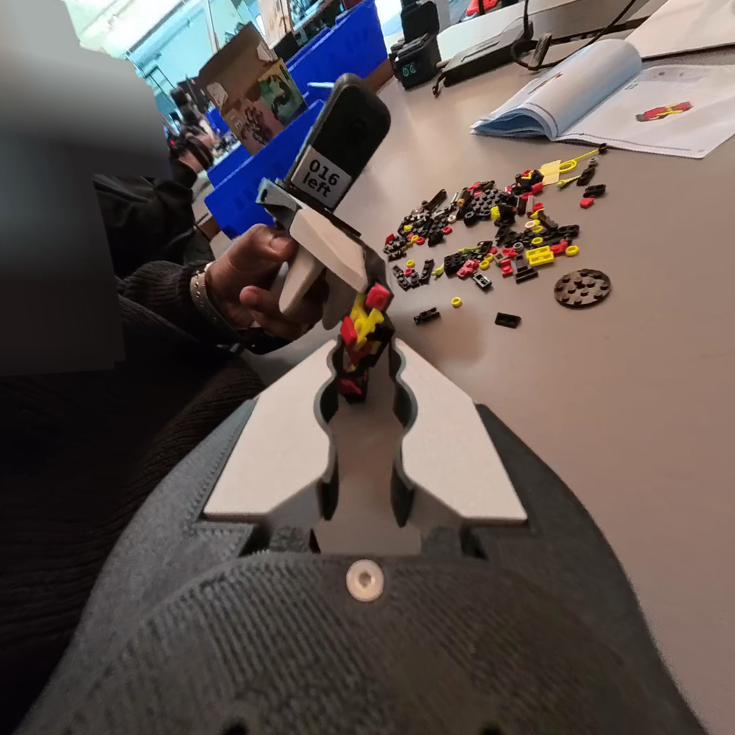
From this vantage point, how far off is the surface at (160, 74)? Use a full sentence.
The surface at (160, 74) appears at a camera distance of 409.0 centimeters.
From this vantage point, how far off is the surface at (579, 598)? Use a full sentence.
The surface at (579, 598) appears at a camera distance of 5.1 centimeters.
From this vantage point, how far off is the surface at (664, 320)? Use a full sentence.
The surface at (664, 320) appears at a camera distance of 17.7 centimeters.
From this vantage point, how far off is the surface at (103, 23)? Use a full sentence.
The surface at (103, 23) appears at a camera distance of 388.5 centimeters.
From this vantage point, how far off is the surface at (0, 618)? Use a full sentence.
The surface at (0, 618) appears at a camera distance of 10.9 centimeters.
